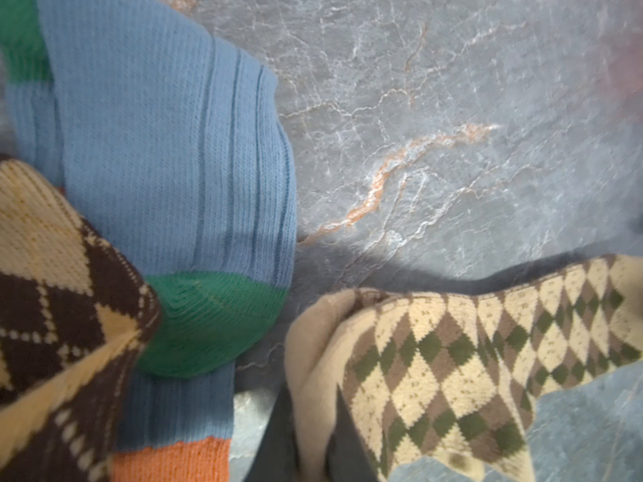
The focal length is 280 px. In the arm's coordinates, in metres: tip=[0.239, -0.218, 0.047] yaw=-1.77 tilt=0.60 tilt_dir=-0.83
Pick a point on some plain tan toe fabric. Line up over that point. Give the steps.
Plain tan toe fabric: pixel (308, 432)
Going straight down, the gripper lands at: (276, 359)
Error right in the image ≈ -0.008 m (measured parallel to the ground, though from here the point appears right of the landing spot)
Error up in the image ≈ 0.004 m
Image right, in the arm's axes = (cos(yaw), sin(yaw)) = (cos(-1.77), sin(-1.77)) = (-0.198, -0.980)
Image up, in the arm's axes = (-sin(yaw), cos(yaw)) = (0.980, -0.198)
Move = error right × image right + error up × image up = -0.008 × (-0.198, -0.980) + 0.004 × (0.980, -0.198) = (0.006, 0.007) m
Target = tip + move = (0.239, -0.218) + (0.006, 0.007) = (0.245, -0.211) m
Distance to move = √(0.006² + 0.007²) = 0.009 m
Lined up before the move (within 0.02 m)? 0.009 < 0.02, so yes
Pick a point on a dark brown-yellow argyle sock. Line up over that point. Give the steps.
Dark brown-yellow argyle sock: pixel (13, 275)
Going straight down, the gripper lands at: (276, 359)
Error right in the image ≈ -0.087 m
Error up in the image ≈ 0.041 m
Image right, in the arm's axes = (cos(yaw), sin(yaw)) = (cos(-1.77), sin(-1.77)) = (-0.198, -0.980)
Image up, in the arm's axes = (-sin(yaw), cos(yaw)) = (0.980, -0.198)
Move = error right × image right + error up × image up = -0.087 × (-0.198, -0.980) + 0.041 × (0.980, -0.198) = (0.057, 0.077) m
Target = tip + move = (0.239, -0.218) + (0.057, 0.077) = (0.296, -0.141) m
Distance to move = √(0.057² + 0.077²) = 0.096 m
Lined up before the move (within 0.02 m)? 0.096 ≥ 0.02, so no
